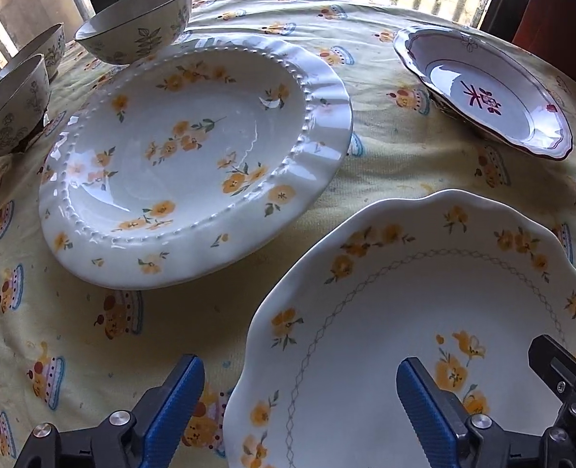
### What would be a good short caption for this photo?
Floral dishes on a patterned tablecloth

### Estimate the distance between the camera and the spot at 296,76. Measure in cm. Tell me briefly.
17.0 cm, roughly.

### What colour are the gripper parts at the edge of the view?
Black or very dark grey

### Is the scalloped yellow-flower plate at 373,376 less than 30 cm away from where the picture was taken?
Yep

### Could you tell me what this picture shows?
Several pale dishes, most with painted flower patterns, sit on a patterned cloth, with dark gripper parts visible along the bottom and right edges.

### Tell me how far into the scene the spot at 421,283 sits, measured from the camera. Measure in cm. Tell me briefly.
It's 13.2 cm away.

